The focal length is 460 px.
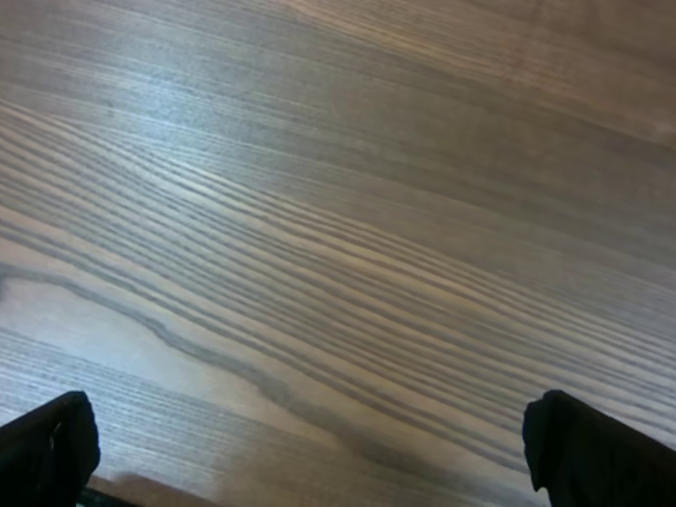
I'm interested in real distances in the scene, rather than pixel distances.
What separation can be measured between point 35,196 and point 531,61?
0.360 m

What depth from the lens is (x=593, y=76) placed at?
1.051 feet

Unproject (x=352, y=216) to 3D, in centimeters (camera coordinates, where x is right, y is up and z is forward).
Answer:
(1.0, 2.6, 31.6)

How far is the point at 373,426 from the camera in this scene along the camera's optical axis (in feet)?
1.024

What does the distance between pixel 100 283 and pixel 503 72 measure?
0.317 meters

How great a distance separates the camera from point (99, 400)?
0.311 m

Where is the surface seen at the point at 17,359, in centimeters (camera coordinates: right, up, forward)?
(-22.7, -7.5, 31.1)

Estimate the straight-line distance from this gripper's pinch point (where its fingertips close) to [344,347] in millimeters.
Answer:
221

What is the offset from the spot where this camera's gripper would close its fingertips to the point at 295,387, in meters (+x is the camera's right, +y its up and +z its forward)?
(-0.025, -0.058, 0.218)

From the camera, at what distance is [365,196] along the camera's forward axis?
316 mm

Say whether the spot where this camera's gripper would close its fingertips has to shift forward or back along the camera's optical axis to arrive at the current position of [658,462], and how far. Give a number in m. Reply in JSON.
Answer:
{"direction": "back", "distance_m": 0.028}

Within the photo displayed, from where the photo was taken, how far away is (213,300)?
31.4cm

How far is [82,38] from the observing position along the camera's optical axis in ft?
1.037

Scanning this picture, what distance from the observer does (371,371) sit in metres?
0.313

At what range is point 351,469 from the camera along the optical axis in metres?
0.311

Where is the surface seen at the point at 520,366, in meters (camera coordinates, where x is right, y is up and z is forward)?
(0.123, -0.077, 0.313)

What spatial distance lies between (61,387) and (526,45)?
15.87 inches

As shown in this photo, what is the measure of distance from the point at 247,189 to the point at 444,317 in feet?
0.529

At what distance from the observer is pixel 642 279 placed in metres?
0.316

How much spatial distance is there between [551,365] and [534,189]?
120mm

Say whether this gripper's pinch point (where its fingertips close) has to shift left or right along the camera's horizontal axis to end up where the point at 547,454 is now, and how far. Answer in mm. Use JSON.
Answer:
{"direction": "right", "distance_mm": 48}

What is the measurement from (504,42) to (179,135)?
0.772 feet
